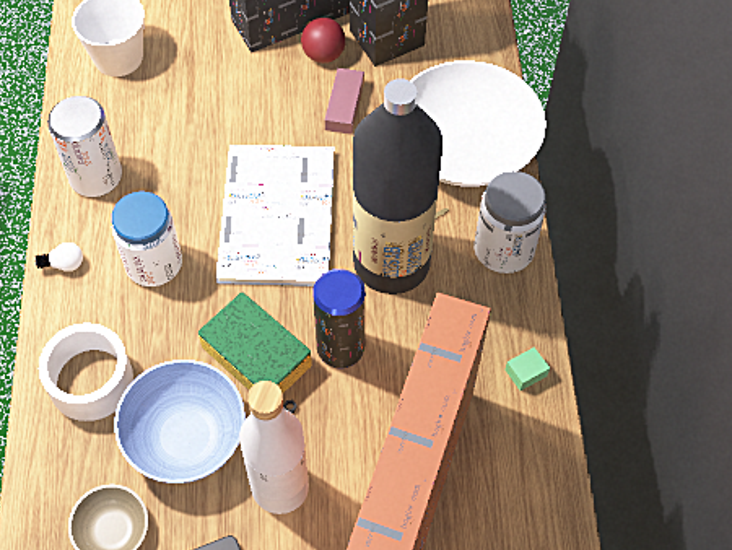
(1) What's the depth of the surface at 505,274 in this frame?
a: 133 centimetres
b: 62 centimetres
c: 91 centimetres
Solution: a: 133 centimetres
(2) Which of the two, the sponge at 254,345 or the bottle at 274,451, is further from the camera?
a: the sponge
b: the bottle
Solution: a: the sponge
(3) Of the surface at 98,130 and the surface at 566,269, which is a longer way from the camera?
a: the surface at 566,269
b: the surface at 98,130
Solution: a: the surface at 566,269
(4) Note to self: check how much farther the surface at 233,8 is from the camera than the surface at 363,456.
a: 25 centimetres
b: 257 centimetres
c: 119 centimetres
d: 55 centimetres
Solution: a: 25 centimetres
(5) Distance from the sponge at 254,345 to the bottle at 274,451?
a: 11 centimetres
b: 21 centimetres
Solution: b: 21 centimetres
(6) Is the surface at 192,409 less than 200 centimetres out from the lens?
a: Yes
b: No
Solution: a: Yes
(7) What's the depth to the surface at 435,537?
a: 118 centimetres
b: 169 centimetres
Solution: a: 118 centimetres
